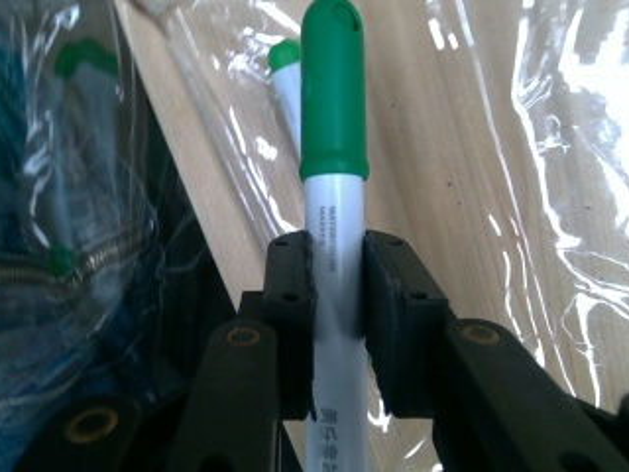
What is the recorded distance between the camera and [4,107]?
7.54 inches

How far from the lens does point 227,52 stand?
0.16 m

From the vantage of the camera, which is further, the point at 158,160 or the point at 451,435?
the point at 158,160

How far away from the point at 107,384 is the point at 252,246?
0.10 m

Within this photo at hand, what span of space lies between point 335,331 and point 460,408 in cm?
3.7

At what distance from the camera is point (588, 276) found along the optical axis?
167mm

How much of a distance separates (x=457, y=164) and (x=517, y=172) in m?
0.02

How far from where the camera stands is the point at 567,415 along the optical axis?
54 millimetres

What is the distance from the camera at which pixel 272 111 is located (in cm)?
16.4

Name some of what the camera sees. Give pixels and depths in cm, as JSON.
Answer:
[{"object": "green cap", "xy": [335, 118], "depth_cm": 11.0}]

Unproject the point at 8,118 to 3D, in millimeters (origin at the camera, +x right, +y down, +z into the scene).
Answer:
(-141, -54, 190)

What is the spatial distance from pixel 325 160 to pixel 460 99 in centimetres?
7.4

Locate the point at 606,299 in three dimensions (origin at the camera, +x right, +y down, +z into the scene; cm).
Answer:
(11.3, 2.5, 16.9)

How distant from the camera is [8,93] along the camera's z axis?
193mm

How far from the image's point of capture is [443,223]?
0.17 m

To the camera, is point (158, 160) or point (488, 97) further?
point (158, 160)

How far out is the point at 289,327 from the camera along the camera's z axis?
3.01 inches

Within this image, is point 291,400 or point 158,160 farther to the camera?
point 158,160
